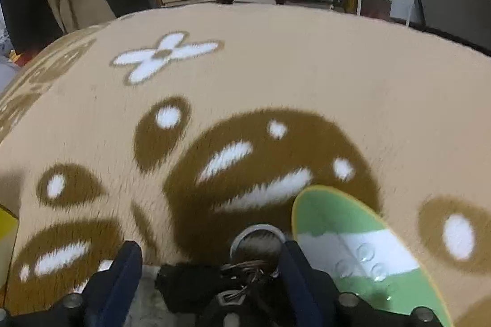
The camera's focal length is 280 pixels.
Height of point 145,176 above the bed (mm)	0
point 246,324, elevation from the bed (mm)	24
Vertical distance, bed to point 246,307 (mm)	24
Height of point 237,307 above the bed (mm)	26
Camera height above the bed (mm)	128
